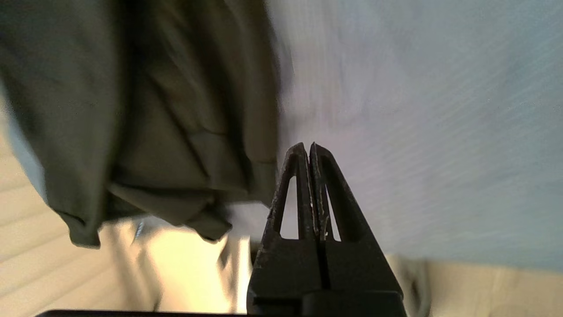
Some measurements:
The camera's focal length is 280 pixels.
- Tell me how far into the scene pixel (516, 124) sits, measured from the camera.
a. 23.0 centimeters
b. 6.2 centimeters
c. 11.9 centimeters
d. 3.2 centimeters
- a.
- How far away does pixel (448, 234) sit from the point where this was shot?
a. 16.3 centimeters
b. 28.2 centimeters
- b.
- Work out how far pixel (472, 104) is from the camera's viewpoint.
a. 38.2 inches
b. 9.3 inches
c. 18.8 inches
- b.
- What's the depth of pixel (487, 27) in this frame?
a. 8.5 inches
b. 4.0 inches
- a.
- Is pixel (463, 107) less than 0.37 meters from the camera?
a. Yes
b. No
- a.
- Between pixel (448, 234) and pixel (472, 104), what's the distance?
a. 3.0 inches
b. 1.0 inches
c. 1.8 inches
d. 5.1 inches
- d.
